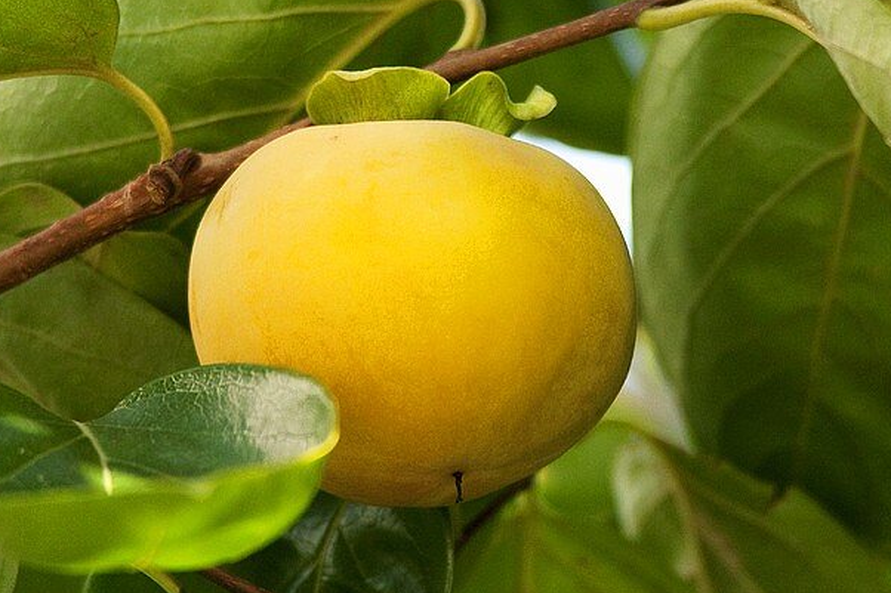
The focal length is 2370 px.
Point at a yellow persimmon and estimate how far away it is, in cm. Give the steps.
Position in the image: (422, 299)
Endpoints: (206, 212), (620, 380)
Size in the image = √((620 − 206)² + (380 − 212)²) = 447 px
Real size ≈ 6.6 cm
Depth = focal length × real size / size in the image = 2370 × 6.6 / 447 = 35.0 cm
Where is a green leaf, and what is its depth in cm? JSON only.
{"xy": [838, 225], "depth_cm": 46.3}
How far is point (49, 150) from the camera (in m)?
0.431
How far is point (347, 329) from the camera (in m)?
0.343
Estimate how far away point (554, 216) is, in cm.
35.6
